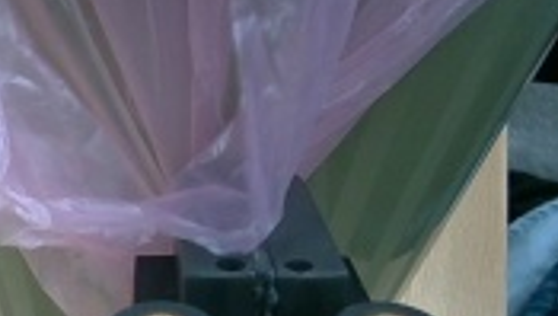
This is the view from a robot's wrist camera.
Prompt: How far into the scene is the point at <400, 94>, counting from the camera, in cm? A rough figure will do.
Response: roughly 14 centimetres

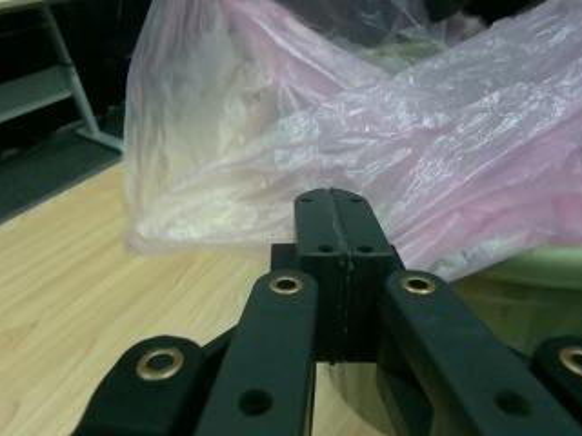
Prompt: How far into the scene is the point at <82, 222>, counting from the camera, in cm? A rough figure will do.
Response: roughly 47 centimetres

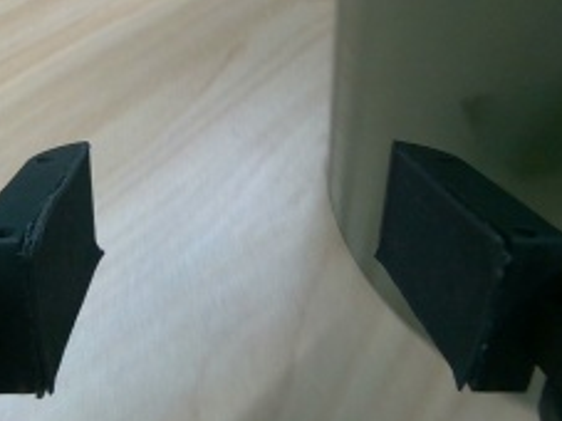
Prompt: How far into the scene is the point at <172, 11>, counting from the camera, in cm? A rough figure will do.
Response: roughly 25 centimetres

